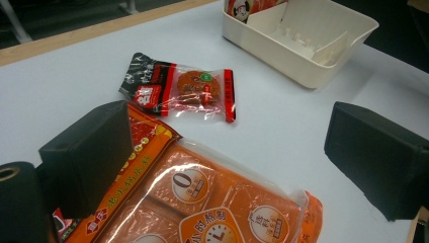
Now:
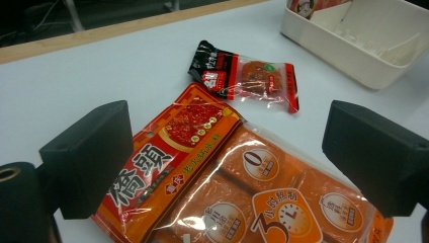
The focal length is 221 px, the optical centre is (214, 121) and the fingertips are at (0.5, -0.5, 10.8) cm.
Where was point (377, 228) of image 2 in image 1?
[306, 233]
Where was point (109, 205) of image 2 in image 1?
out of view
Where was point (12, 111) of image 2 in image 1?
out of view
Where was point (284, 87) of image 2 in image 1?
[222, 96]
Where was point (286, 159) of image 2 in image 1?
[218, 175]
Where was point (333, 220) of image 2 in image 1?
[260, 235]
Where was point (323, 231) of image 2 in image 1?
out of view
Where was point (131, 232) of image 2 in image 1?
out of view
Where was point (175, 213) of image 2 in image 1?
out of view
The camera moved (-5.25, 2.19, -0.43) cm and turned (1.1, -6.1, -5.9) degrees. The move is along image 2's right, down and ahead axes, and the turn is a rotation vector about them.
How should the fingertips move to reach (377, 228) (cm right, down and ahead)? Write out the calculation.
Same point in image 1: (306, 233)
Lens distortion: small
Corrected for the turn = (306, 233) rotated by (-1.1, 6.1, 5.9) degrees = (323, 255)
Shift in x = 323 − 377 = -54 px
Pixels from centre = 323 − 214 = 109 px
Depth = (focal length × move right − pixels from centre × move ahead) / shift = (221 × (-5.25) − 109 × (-0.43)) / (-54) = (-1160.25 − (-46.87)) / (-54) = -1113.38 / (-54) = 20.6 cm
Right of the camera ≈ 15.4 cm
Down from the camera ≈ 10.1 cm
From the fingertips = (right, down, depth) − fingertips = (15.4, 10.1, 20.6) − (0.5, -0.5, 10.8) = (14.9, 10.6, 9.8) cm
Is that point where the fingertips would close? no
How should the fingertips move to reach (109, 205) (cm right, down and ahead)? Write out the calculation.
Same point in image 1: out of view, so can't triangulate
Depth ≈ 18.4 cm
Right of the camera = (x − centre x) × depth / focal length = (109 − 214) × 18.4 / 221 = -8.7 cm
Down from the camera = (y − centre y) × depth / focal length = (205 − 121) × 18.4 / 221 = 7.0 cm
From the fingertips = (right, down, depth) − fingertips = (-8.7, 7.0, 18.4) − (0.5, -0.5, 10.8) = (-9.2, 7.5, 7.6) cm
Is that point where the fingertips would close? no
